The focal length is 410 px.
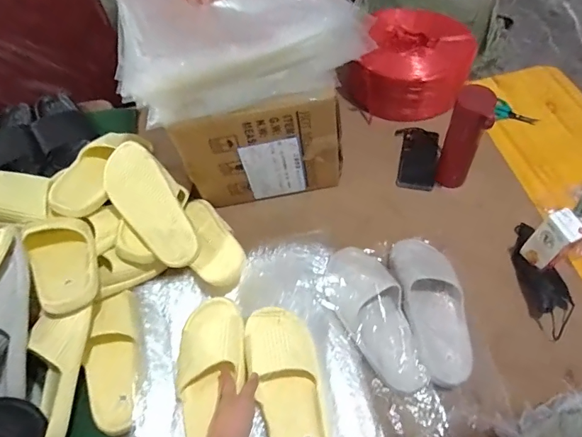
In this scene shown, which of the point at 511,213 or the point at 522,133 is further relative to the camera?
the point at 522,133

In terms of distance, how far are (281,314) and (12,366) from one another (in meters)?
0.379

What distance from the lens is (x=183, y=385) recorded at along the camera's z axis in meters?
0.633

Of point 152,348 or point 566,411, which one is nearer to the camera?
point 566,411

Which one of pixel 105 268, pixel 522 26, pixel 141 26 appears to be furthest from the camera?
pixel 522 26

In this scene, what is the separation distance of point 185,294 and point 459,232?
1.670 ft

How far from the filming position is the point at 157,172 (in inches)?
28.42

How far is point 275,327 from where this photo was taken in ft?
2.237

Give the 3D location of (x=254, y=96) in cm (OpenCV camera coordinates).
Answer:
(-5.7, -19.6, 66.7)

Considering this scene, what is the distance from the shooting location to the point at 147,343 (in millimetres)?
695

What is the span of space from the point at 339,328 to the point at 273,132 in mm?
346

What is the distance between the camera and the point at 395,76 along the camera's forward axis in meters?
0.837

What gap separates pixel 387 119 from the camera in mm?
910

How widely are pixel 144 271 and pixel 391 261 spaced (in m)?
0.448

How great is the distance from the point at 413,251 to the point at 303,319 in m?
0.224

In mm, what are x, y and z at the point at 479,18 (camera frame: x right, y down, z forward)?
(540, -570, 1124)

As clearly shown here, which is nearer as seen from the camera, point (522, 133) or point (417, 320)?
point (417, 320)

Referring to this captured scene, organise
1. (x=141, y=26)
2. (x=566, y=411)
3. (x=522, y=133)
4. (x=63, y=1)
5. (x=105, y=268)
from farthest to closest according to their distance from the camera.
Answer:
(x=63, y=1)
(x=522, y=133)
(x=105, y=268)
(x=141, y=26)
(x=566, y=411)

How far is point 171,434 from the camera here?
2.045 feet

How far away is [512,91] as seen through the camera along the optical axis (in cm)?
92.2

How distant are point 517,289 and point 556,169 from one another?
30.0 cm

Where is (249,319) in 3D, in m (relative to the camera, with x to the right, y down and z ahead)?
(-0.067, 0.168, 0.691)

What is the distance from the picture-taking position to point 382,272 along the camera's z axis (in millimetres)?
682
